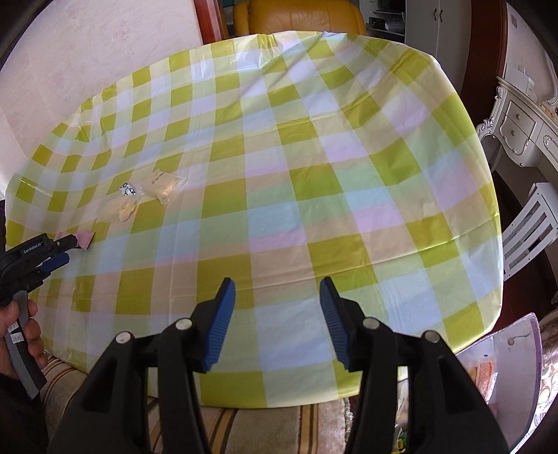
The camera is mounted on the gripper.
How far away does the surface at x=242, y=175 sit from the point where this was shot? It's about 10.8 in away.
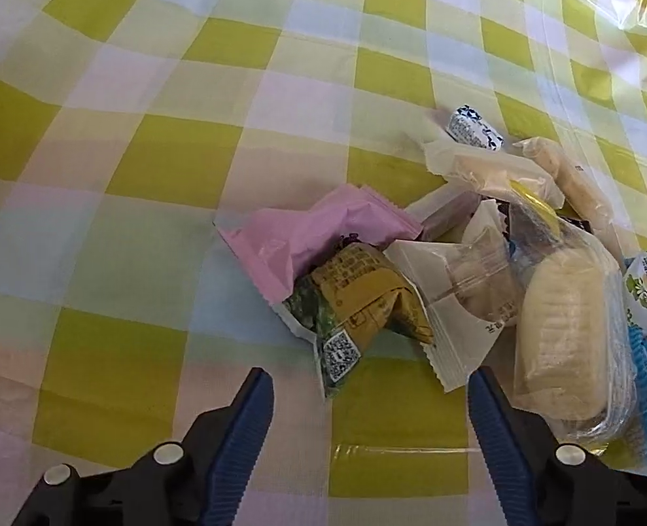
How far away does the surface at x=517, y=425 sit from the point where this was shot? It's about 3.2 in away.
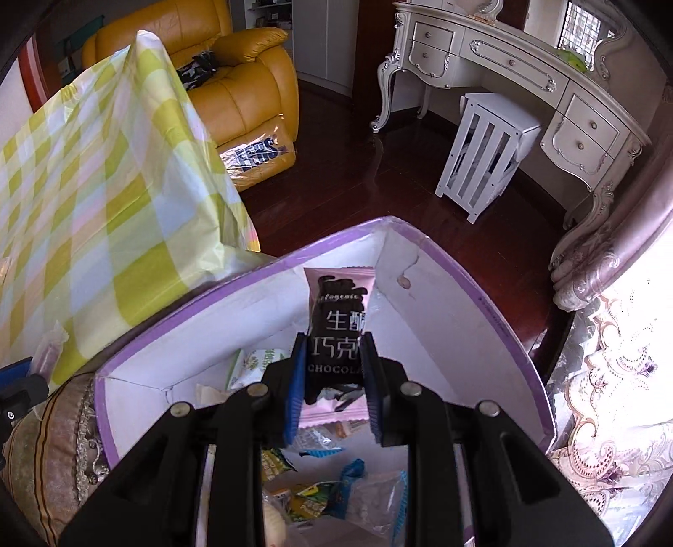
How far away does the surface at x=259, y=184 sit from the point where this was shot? It's about 40.9 in away.
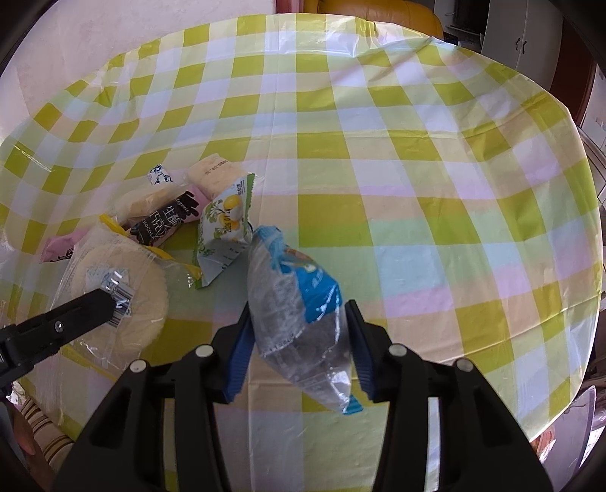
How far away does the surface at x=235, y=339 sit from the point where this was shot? It's about 3.3 in away.
